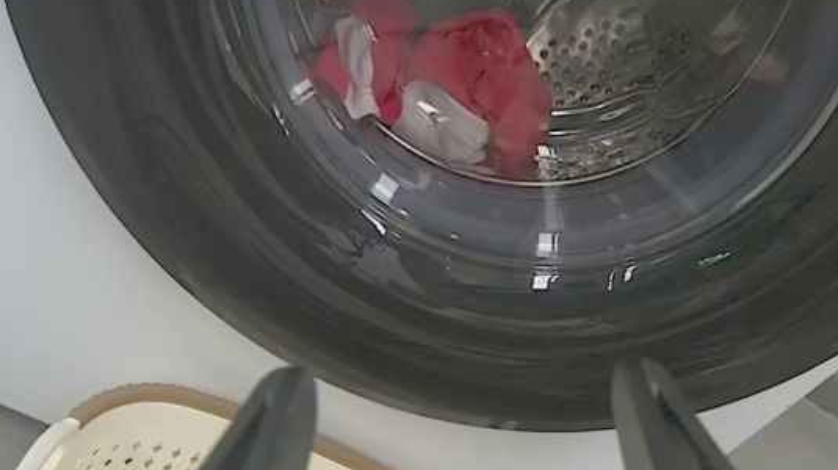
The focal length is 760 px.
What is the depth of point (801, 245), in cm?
40.3
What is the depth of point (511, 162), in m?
0.51
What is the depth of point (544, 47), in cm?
47.7
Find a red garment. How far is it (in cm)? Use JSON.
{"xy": [470, 55], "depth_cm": 48.3}
